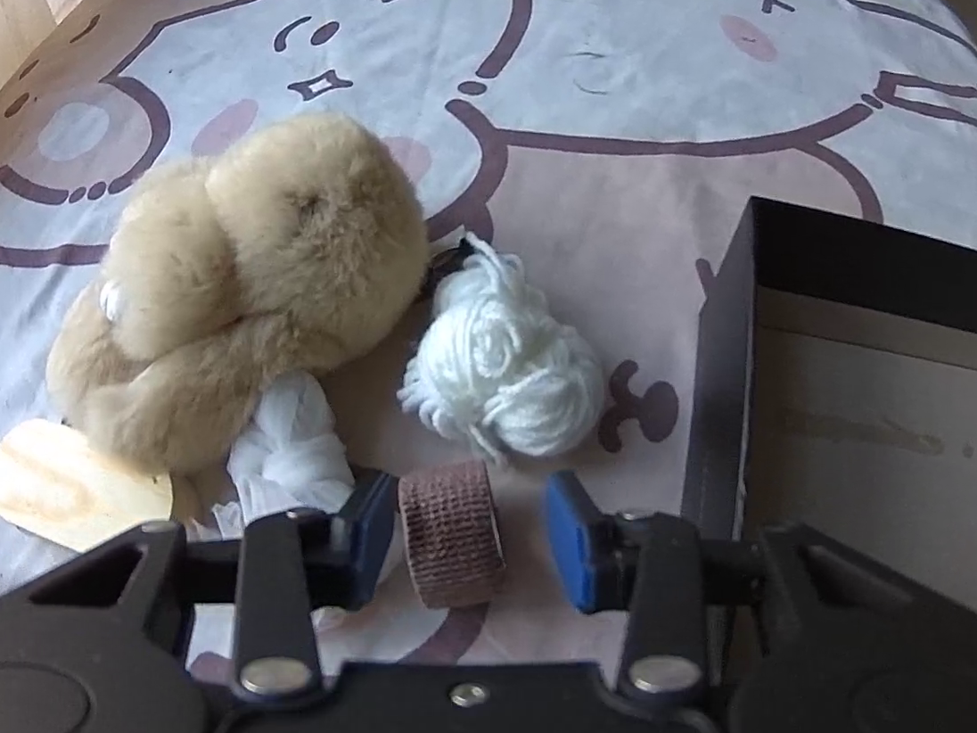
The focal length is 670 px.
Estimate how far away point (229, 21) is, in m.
0.386
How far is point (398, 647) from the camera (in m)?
0.194
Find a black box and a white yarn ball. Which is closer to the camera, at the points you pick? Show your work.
Black box: at (969, 417), depth ≈ 21.8 cm
White yarn ball: at (498, 377), depth ≈ 19.4 cm
Depths: 19.4 < 21.8
Closer: white yarn ball
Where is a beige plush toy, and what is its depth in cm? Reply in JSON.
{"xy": [250, 264], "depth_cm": 19.5}
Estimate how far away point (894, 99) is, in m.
0.325
